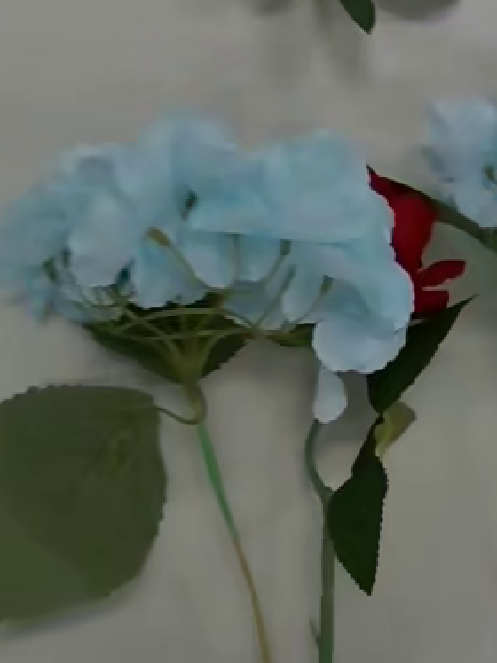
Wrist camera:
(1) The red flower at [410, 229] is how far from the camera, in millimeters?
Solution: Roughly 298 millimeters
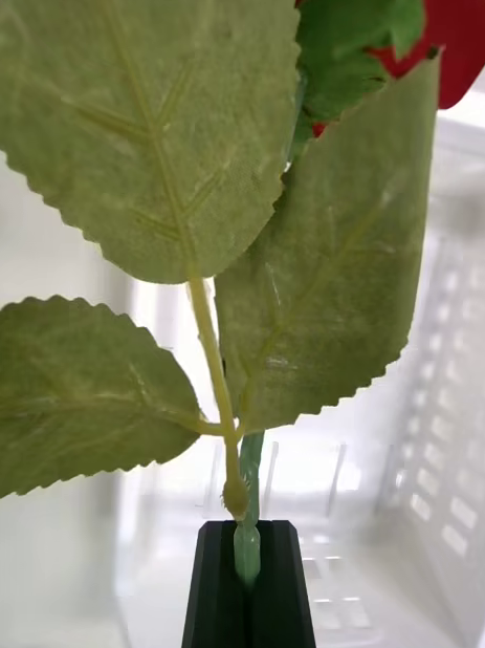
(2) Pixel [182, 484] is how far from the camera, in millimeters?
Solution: Roughly 328 millimeters
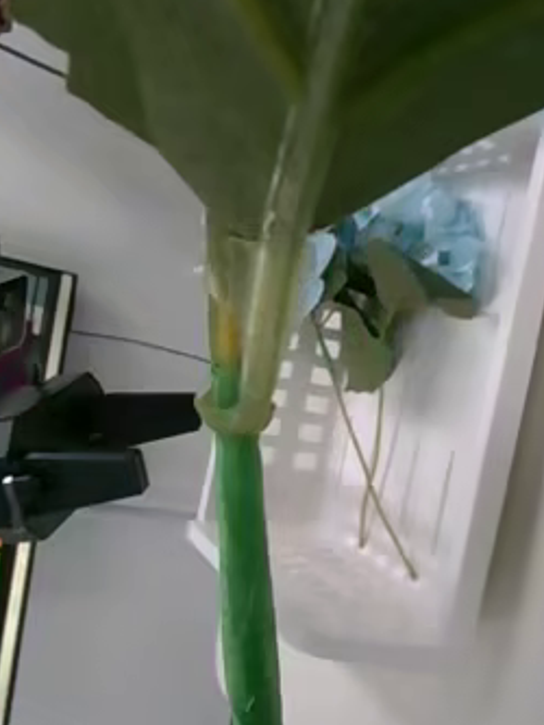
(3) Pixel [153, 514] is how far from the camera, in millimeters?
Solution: Roughly 2175 millimeters
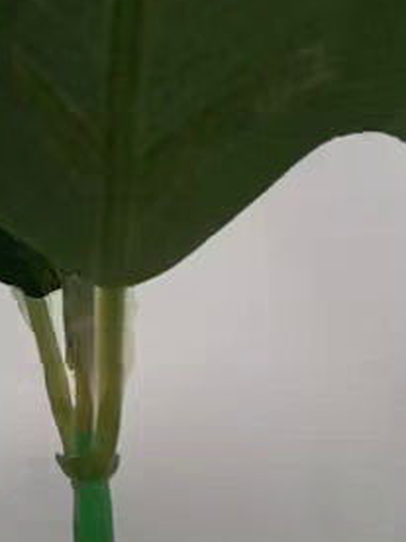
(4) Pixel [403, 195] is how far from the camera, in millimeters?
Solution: Roughly 556 millimeters
